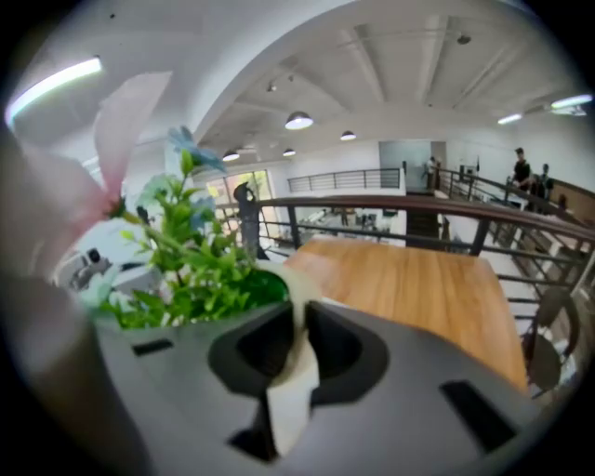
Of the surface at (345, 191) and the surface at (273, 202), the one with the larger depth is the surface at (345, 191).
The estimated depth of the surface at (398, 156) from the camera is 15.3 feet.
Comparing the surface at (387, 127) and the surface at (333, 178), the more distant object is the surface at (333, 178).
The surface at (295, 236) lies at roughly 4.0 feet from the camera.
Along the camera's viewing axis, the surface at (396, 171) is 16.1 feet out.
